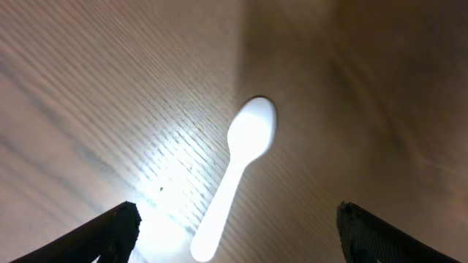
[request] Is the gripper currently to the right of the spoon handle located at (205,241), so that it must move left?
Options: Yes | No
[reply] Yes
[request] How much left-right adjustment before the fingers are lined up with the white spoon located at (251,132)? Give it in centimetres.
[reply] 1.3 cm to the right.
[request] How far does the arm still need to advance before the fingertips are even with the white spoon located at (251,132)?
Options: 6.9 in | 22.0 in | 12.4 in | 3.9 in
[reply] 3.9 in
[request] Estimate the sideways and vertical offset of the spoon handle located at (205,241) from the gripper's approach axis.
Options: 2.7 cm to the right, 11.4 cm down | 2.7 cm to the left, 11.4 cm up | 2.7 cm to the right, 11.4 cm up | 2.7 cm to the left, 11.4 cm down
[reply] 2.7 cm to the left, 11.4 cm down
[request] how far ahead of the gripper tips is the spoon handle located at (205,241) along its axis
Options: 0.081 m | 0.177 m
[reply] 0.081 m
